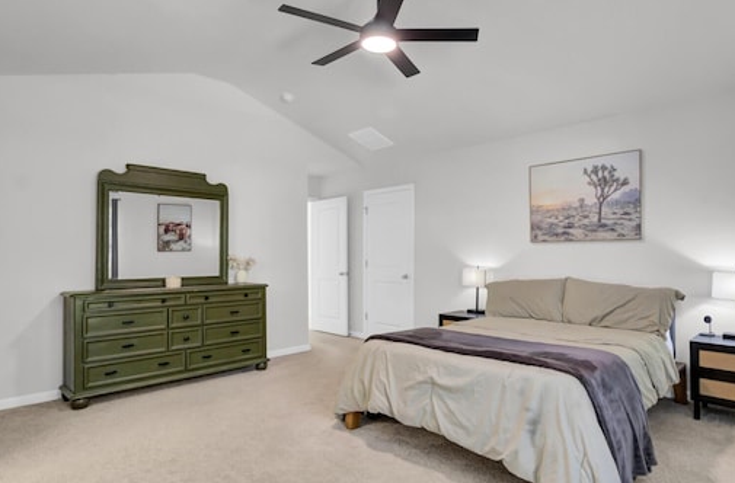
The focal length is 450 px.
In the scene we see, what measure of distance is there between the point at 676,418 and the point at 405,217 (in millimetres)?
3716

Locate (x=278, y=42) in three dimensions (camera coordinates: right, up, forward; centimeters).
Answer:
(-76, 173, 398)

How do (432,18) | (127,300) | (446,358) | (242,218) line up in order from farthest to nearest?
(242,218) > (127,300) > (432,18) > (446,358)

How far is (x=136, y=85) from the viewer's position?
4.62 m

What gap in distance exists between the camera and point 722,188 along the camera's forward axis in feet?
11.3

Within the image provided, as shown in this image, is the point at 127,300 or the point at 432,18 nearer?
the point at 432,18

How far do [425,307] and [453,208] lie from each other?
4.37ft

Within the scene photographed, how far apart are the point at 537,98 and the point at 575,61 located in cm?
60

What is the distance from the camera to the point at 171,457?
290cm

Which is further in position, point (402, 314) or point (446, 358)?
point (402, 314)

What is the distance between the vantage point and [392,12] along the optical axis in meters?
2.53

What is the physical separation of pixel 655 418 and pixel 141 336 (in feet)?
14.3

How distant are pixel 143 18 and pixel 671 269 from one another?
468 centimetres

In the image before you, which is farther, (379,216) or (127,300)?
(379,216)

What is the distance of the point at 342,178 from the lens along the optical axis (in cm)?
691

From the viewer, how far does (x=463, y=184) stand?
533 cm

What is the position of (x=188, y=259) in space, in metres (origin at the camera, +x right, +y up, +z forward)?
(-1.88, -0.20, 4.93)

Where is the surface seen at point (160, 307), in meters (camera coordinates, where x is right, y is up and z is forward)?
(-1.91, -0.62, 4.34)

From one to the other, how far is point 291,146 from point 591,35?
3727mm

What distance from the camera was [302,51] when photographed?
4111 millimetres

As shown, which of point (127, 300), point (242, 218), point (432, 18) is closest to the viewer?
point (432, 18)

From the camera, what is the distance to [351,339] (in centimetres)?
656

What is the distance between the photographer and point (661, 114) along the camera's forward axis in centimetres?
378
